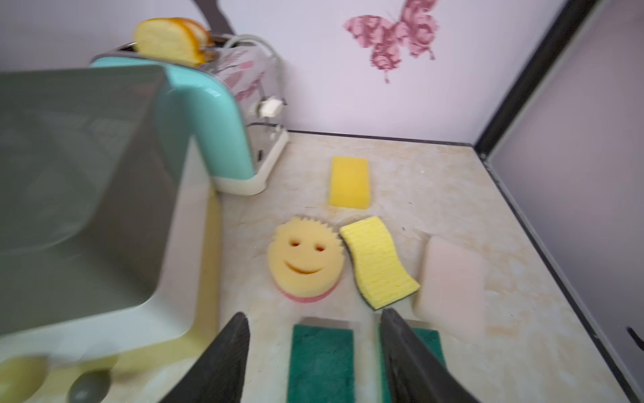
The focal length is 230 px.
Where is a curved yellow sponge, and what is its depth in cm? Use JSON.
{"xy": [383, 280], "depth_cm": 29.6}
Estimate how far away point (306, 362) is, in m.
0.235
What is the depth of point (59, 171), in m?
0.131
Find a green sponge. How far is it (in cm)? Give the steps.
Location: (320, 374)
Edges: (290, 363), (353, 363)
Apparent size = 353 - 290 = 63 px
Physical size: about 6.6 cm
Depth = focal length * physical size / apparent size = 230 * 6.6 / 63 = 24.1 cm
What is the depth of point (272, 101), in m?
0.374
